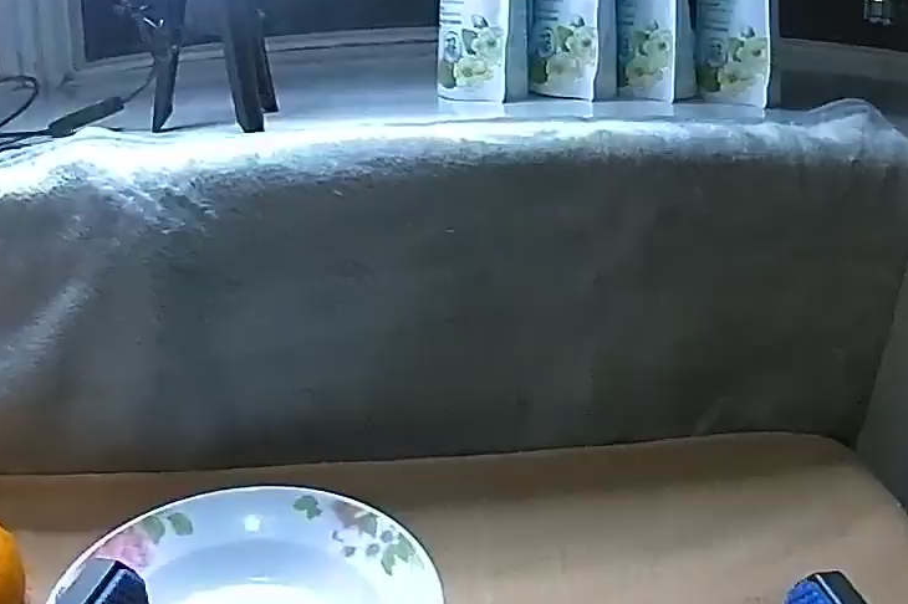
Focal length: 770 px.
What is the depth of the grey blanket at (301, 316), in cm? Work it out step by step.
True size ≈ 17.6 cm
Endpoints: (294, 126), (307, 461)
Apparent size = √((307 − 294)² + (461 − 126)²) = 335 px
Distance = focal length × true size / apparent size = 770 × 17.6 / 335 = 40.5 cm
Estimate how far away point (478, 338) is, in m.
0.39
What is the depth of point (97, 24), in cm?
100.8
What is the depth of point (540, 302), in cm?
38.2
